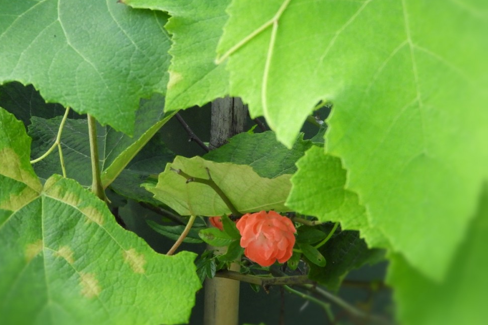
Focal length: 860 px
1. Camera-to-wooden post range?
around 488 mm
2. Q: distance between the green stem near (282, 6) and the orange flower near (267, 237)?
around 178 mm
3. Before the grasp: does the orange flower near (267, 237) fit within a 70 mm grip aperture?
yes
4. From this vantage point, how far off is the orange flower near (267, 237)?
around 501 mm
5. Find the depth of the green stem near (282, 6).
around 363 mm
